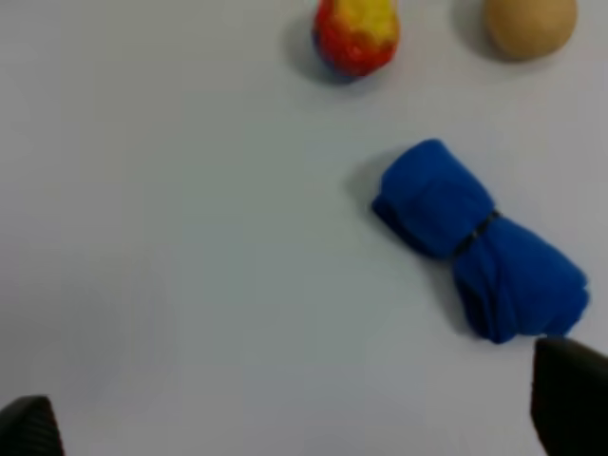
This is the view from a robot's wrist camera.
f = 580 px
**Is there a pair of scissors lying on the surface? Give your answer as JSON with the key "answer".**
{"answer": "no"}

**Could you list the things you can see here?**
I can see a rolled blue cloth with a dark band, a red and yellow round object, a tan round object, and dark gripper tips at the bottom corners, all over a pale surface.

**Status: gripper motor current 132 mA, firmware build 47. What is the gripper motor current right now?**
The gripper motor current is 132 mA.

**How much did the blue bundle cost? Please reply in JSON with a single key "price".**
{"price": "can't tell from the photo"}

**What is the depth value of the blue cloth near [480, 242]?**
15.6 in.

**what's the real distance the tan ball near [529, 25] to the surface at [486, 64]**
2.3 in.

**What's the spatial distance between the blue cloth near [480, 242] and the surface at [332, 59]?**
7.0 in.

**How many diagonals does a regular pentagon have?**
Five diagonals

